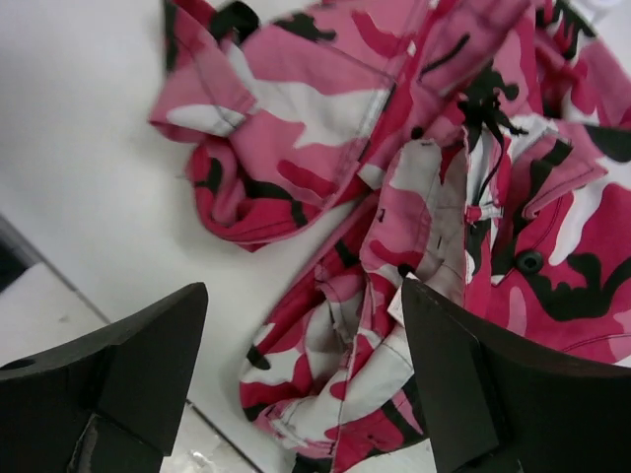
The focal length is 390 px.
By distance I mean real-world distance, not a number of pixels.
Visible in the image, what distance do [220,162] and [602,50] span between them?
34.6 cm

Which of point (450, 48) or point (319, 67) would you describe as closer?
point (319, 67)

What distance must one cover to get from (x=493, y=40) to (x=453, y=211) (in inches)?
6.00

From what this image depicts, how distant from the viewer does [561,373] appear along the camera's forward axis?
2.39 inches

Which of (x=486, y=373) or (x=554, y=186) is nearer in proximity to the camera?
(x=486, y=373)

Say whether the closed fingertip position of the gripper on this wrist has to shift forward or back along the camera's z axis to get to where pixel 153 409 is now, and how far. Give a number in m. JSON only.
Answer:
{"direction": "back", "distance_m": 0.047}

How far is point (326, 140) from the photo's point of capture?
28.1cm

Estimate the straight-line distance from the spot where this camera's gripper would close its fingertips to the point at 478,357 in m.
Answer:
0.078

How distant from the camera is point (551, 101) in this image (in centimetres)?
33.4

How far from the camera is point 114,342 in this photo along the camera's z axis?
89mm

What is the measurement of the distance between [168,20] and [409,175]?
0.229 meters

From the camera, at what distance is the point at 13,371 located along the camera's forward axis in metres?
0.070

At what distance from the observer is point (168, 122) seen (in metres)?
0.255

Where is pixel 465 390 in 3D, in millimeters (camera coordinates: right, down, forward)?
(34, 34, 88)

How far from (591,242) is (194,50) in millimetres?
310

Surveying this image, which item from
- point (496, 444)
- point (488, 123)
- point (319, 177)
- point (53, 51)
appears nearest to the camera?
point (496, 444)

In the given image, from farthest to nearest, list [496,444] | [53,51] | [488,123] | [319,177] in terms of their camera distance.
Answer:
[53,51] > [319,177] > [488,123] > [496,444]

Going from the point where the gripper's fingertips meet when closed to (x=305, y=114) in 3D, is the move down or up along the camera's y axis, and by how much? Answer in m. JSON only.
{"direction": "up", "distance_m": 0.109}

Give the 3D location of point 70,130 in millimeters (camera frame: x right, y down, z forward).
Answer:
(-206, -91, 321)

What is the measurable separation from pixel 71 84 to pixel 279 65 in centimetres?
19.1

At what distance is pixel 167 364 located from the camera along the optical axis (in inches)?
4.40

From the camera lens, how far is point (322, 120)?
279 mm

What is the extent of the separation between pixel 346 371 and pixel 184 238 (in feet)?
0.553

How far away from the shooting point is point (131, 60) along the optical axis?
33.6 centimetres

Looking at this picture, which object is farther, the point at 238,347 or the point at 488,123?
the point at 238,347

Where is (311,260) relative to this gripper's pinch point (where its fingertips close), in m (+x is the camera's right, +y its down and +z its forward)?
(0.000, -0.002, 0.168)

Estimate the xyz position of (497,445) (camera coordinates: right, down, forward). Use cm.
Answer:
(3.4, 3.9, 7.3)
